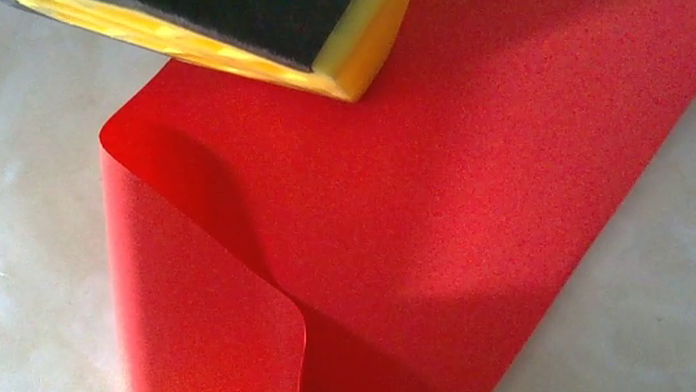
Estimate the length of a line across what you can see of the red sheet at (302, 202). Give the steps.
Actual span: about 10.8 cm
Opposite edges: (106, 209), (624, 193)
Apparent span = sqrt((624 - 106)^2 + (209 - 193)^2) = 518 px
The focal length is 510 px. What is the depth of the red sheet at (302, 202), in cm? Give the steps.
Depth = focal length * actual span / apparent span = 510 * 10.8 / 518 = 10.6 cm
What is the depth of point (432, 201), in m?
0.098
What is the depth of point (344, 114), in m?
0.105
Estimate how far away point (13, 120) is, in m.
0.138
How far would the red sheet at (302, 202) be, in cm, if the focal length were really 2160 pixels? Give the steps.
Depth = focal length * actual span / apparent span = 2160 * 10.8 / 518 = 45.0 cm
